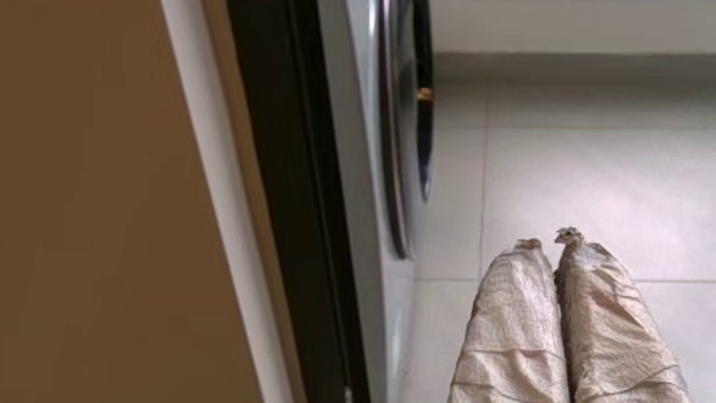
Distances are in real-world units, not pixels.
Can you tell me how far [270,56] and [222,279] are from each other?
0.469ft

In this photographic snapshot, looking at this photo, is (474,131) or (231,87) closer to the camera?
(231,87)

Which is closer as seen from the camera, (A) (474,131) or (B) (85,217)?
(B) (85,217)

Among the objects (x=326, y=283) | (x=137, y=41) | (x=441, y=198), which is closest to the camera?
(x=137, y=41)

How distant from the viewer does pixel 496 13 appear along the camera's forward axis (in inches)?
85.93

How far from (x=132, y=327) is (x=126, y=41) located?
0.20 meters

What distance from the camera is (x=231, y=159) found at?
22.10 inches

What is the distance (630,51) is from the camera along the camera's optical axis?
218.6 centimetres

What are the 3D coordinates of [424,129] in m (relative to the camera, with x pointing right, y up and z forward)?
(0.112, 0.112, 1.374)

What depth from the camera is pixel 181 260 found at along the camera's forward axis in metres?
0.54

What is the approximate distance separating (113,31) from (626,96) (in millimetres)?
1853

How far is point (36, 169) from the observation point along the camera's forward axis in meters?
0.51

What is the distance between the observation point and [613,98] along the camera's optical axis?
212.1cm

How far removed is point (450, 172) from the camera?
74.92 inches

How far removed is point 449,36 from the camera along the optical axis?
2237 millimetres

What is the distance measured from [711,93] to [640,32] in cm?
24.4

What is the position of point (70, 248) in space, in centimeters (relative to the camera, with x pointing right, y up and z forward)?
(-17.5, -3.2, 54.5)
